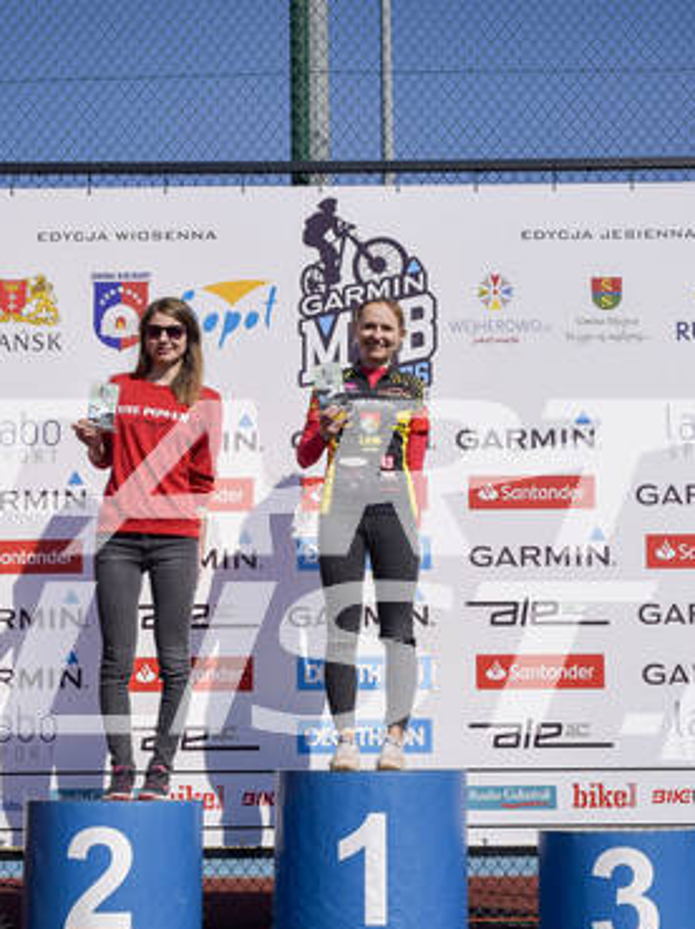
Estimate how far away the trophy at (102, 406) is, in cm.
652.0
